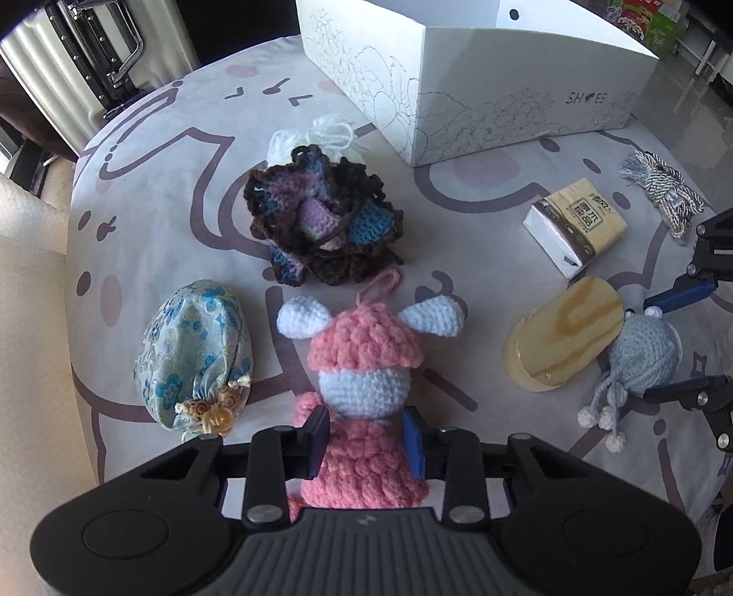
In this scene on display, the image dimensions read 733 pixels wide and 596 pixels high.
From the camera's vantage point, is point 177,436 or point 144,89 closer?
point 177,436

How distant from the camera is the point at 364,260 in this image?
168 millimetres

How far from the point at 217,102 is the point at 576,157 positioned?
1.105 ft

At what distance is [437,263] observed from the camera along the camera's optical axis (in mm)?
194

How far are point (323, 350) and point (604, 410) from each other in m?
0.158

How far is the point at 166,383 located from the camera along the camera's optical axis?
14.5 cm

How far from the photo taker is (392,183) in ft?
0.701

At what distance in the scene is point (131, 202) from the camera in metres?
0.223

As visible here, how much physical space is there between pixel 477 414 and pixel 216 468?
0.427 feet

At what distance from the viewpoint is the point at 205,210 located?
21.3 cm

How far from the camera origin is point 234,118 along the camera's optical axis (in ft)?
0.822

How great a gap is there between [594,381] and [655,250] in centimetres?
12.7

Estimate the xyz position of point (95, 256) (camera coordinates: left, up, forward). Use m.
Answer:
(0.226, 0.058, 0.207)

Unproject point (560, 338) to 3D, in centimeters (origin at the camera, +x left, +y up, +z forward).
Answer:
(-9.9, -0.6, 16.1)

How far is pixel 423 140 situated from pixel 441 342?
12.8 centimetres

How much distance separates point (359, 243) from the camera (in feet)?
0.509

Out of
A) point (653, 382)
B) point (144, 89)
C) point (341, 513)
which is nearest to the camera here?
point (341, 513)

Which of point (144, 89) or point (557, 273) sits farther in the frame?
point (144, 89)

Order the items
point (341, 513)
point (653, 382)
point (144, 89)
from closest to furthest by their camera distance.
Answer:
point (341, 513)
point (653, 382)
point (144, 89)

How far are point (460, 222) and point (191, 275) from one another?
0.174 meters

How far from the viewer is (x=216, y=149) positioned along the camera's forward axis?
0.773 ft

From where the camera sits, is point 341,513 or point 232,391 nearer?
point 341,513

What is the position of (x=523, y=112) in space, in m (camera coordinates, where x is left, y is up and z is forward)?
(-0.110, 0.156, 0.196)
